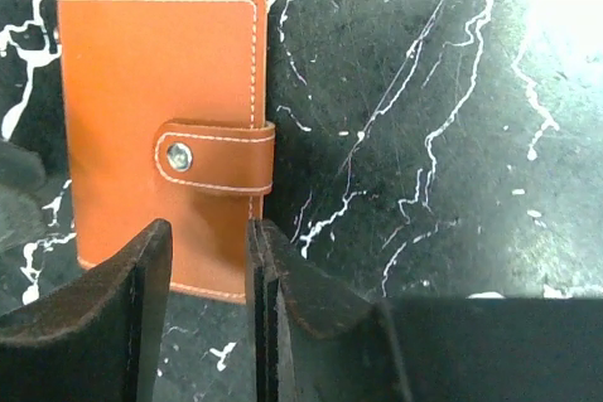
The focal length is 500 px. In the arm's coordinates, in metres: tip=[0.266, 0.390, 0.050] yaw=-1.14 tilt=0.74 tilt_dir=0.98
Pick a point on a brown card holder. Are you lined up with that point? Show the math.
Brown card holder: pixel (173, 140)
Where the gripper would land if it went straight down: (228, 211)
Error right in the picture ≈ -0.018 m
Error up in the picture ≈ 0.024 m
Picture right, in the arm's axes = (cos(yaw), sin(yaw)) = (cos(-1.14), sin(-1.14)) = (0.418, -0.909)
Picture up, in the arm's axes = (-sin(yaw), cos(yaw)) = (0.909, 0.418)
Move = error right · picture right + error up · picture up = -0.018 · (0.418, -0.909) + 0.024 · (0.909, 0.418) = (0.014, 0.026) m
Target = tip + move = (0.266, 0.390) + (0.014, 0.026) = (0.280, 0.416) m
Length of the move = √(0.014² + 0.026²) = 0.030 m
Lined up (within 0.02 m)? 0.030 ≥ 0.02, so no
